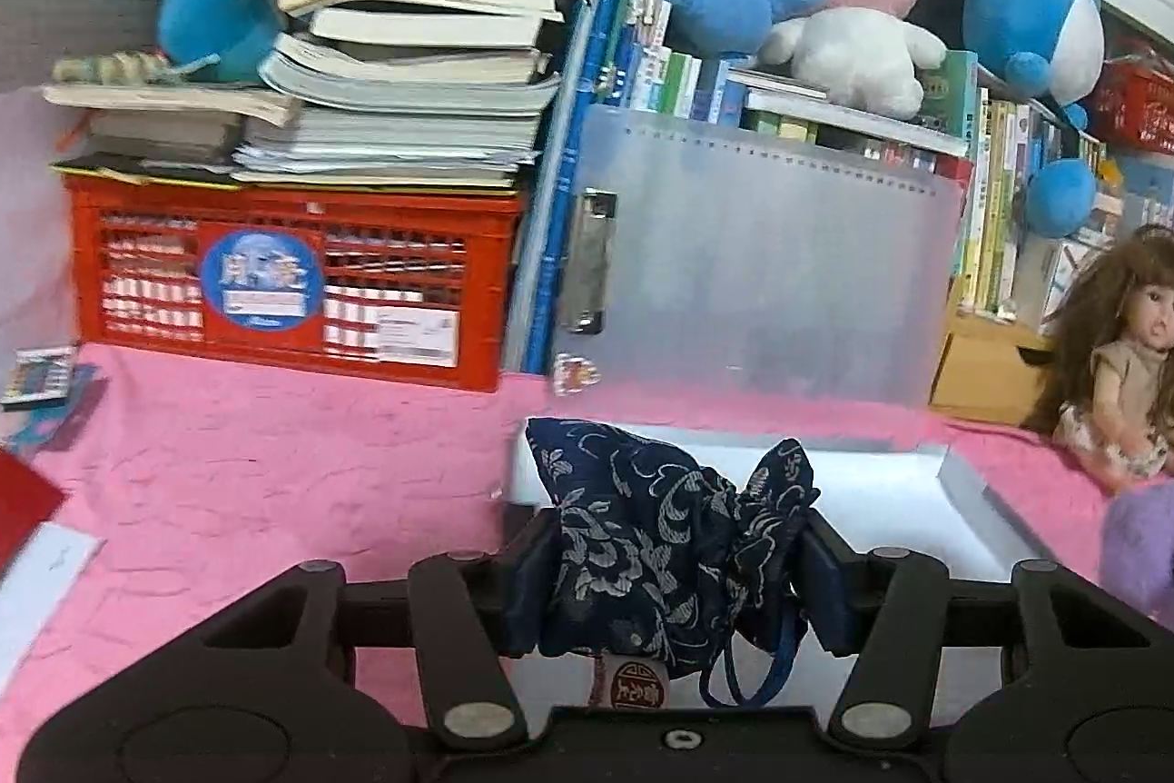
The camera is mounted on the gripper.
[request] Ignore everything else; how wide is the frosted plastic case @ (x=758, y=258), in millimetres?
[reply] My estimate is 202 millimetres.
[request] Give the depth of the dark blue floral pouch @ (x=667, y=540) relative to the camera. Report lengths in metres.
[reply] It's 0.13 metres away.
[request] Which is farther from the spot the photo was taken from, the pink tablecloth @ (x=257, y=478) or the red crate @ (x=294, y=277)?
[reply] That's the red crate.
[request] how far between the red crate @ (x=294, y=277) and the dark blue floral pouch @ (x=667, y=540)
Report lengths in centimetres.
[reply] Around 42 centimetres.
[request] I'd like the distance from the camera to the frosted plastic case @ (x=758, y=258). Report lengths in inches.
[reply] Close to 20 inches.
